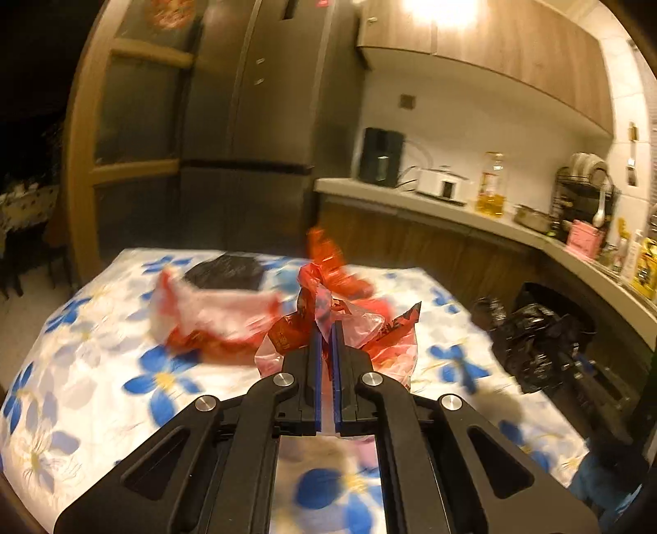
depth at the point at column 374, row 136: 112.4 cm
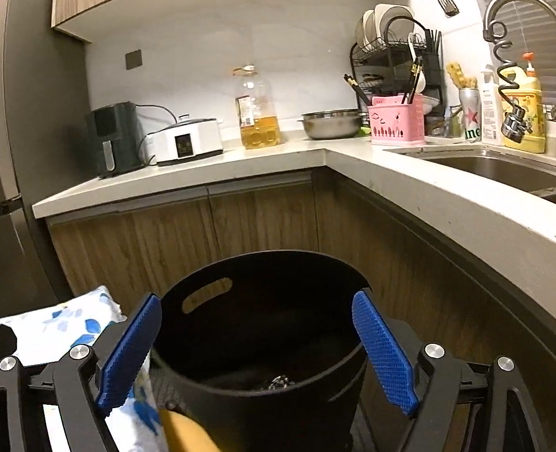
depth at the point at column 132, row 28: 98.3 cm
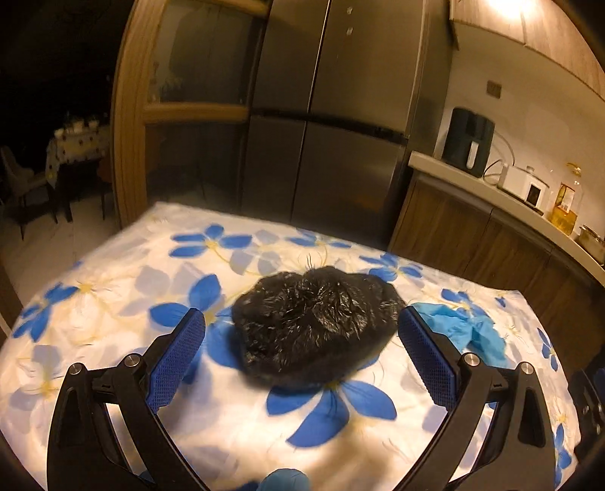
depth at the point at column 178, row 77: 65.0 cm
